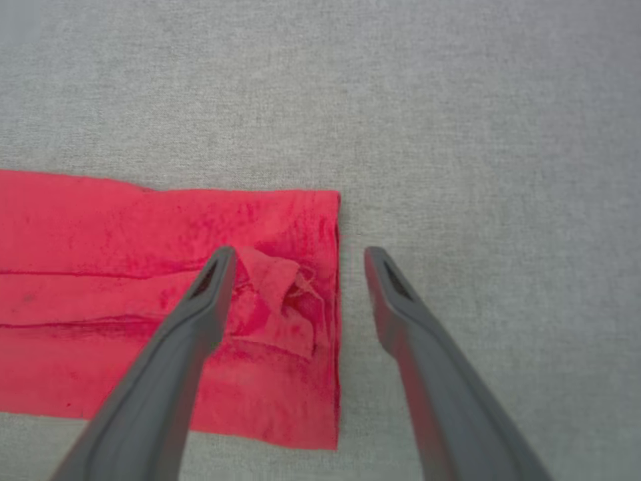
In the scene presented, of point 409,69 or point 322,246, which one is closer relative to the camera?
point 322,246

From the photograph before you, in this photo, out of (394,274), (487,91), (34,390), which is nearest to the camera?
(394,274)

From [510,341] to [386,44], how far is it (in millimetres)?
173

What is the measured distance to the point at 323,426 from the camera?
151 mm

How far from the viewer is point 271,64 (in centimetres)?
19.2

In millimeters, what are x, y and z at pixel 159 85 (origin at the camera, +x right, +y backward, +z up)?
(-99, -193, 96)

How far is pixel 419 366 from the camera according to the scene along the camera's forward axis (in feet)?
0.232

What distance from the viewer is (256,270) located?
0.496 feet

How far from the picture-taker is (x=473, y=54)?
0.624ft

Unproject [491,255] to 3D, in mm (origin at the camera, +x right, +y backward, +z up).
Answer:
(83, -166, -7)

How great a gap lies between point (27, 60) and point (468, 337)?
329 mm

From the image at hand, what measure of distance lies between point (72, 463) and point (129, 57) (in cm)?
23.3

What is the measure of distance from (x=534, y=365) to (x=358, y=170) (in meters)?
0.125

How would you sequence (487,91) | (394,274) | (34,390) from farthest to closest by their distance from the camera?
(487,91)
(34,390)
(394,274)

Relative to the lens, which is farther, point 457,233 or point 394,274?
point 457,233

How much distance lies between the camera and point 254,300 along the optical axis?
0.155 m

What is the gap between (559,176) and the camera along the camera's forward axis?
0.173 metres

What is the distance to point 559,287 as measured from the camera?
0.534 feet

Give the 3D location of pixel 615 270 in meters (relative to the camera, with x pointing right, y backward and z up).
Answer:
(0.142, -0.164, -0.014)

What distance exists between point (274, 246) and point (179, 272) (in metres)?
0.051

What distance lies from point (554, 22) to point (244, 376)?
0.263 metres

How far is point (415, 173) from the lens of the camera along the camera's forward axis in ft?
0.573
